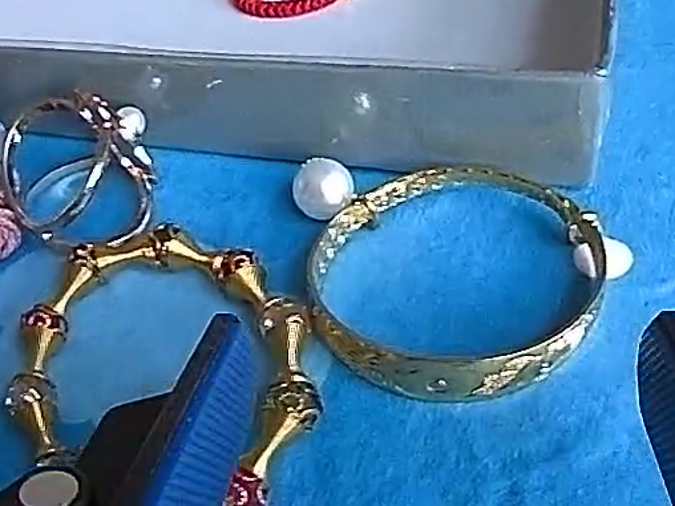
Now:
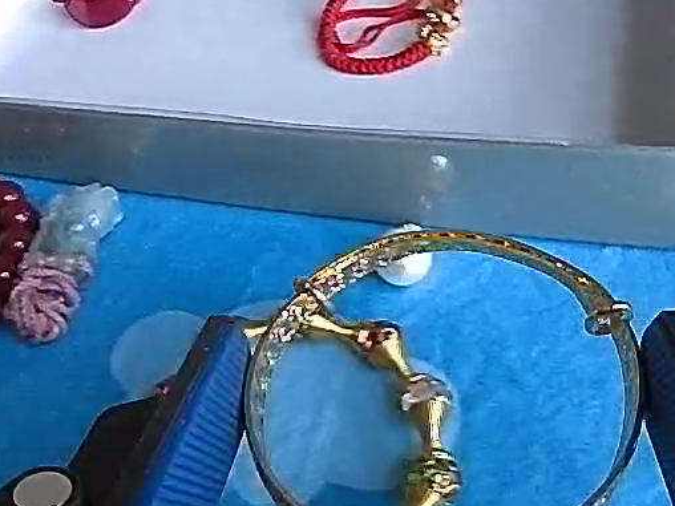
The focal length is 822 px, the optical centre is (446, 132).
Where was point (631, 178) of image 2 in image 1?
[530, 108]
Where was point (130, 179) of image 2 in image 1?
[38, 118]
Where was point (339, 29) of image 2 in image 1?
out of view
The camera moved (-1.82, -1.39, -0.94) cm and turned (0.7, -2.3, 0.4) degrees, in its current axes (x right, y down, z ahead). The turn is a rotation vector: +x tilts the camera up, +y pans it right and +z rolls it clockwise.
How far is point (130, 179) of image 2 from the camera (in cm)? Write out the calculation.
Match in image 1: (38, 118)
Lens distortion: too large to triangulate
Depth by eye ≈ 22.4 cm
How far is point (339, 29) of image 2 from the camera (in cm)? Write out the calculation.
Match in image 1: out of view, so can't triangulate
Depth by eye ≈ 29.0 cm
